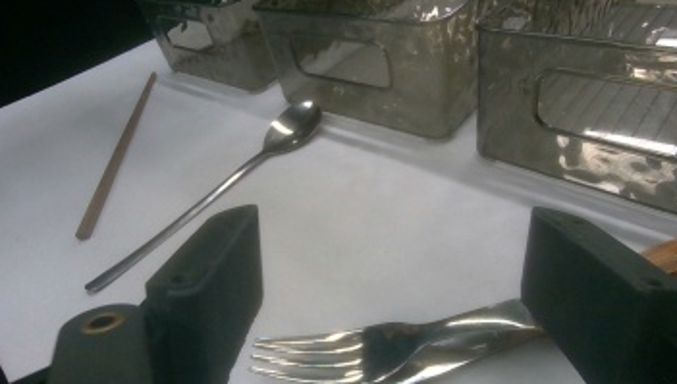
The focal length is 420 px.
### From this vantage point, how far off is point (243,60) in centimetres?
Roughly 35.4 cm from the viewpoint.

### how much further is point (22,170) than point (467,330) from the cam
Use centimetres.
It's 19.2 cm farther away.

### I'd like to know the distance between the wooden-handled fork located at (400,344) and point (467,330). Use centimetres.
It comes to 2.7 cm.

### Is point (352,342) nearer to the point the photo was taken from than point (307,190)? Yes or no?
Yes.

